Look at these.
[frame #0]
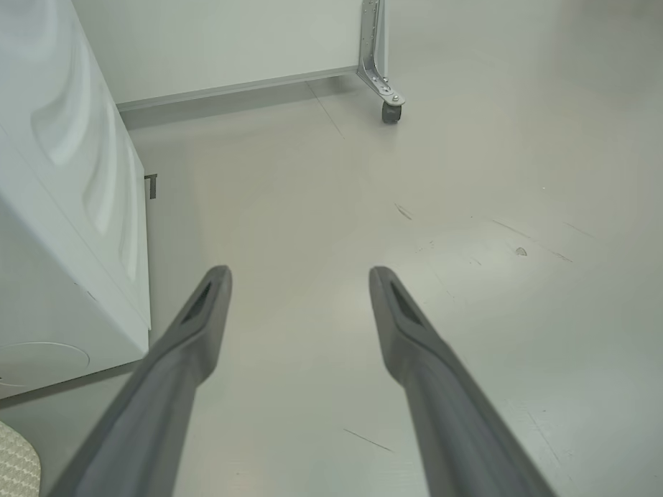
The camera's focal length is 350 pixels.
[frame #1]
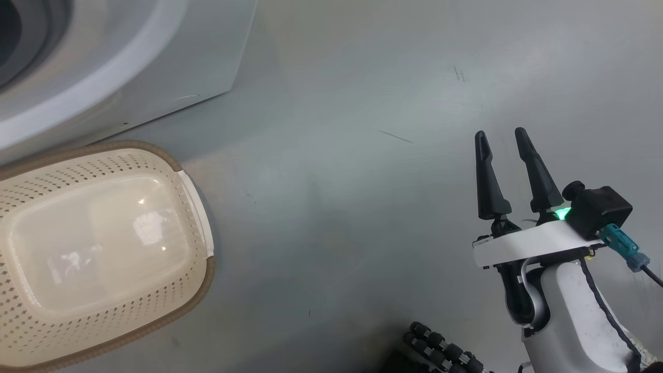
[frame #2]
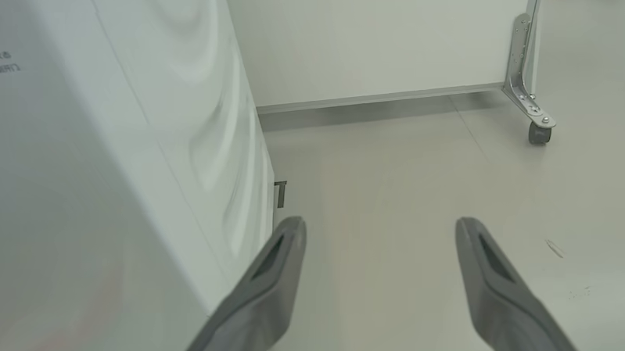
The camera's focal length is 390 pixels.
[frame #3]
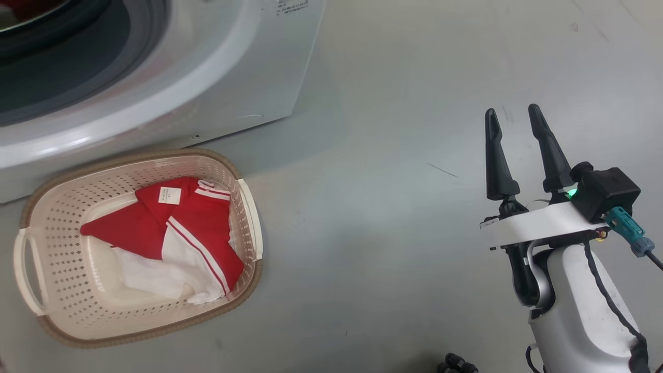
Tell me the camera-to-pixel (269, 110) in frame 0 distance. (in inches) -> 34.9
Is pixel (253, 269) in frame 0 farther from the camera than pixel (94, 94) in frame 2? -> yes
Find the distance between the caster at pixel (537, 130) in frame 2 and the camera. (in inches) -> 30.4
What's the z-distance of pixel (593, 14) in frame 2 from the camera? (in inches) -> 54.7
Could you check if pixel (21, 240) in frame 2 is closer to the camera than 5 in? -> no
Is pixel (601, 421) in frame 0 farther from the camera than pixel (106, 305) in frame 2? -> yes
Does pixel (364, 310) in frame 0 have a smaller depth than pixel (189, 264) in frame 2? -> no
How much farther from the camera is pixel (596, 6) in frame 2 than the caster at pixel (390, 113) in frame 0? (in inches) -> 24.2
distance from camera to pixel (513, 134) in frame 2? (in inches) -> 32.5
